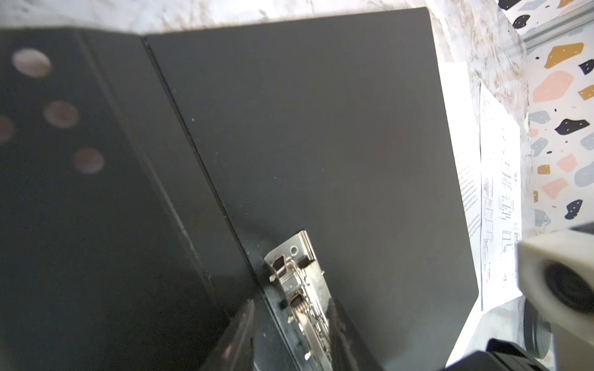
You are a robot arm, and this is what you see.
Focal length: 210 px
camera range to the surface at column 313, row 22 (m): 0.131
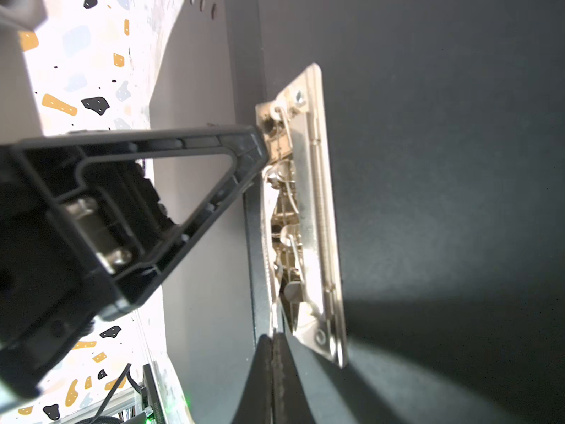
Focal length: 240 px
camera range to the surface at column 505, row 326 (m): 0.053
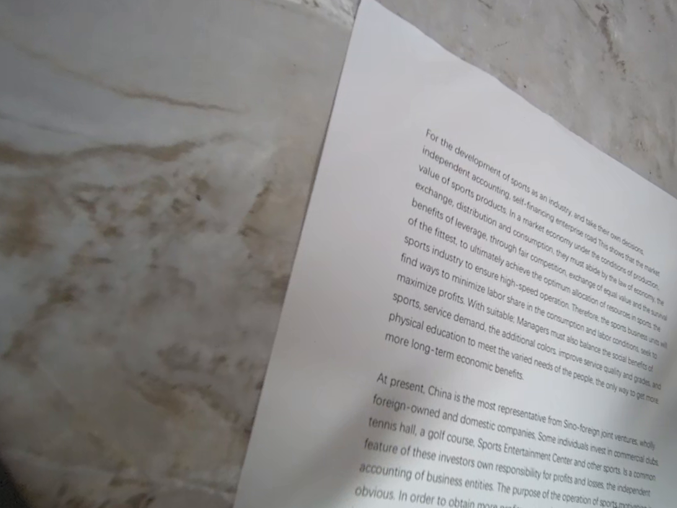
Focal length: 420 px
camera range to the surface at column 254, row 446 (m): 0.112
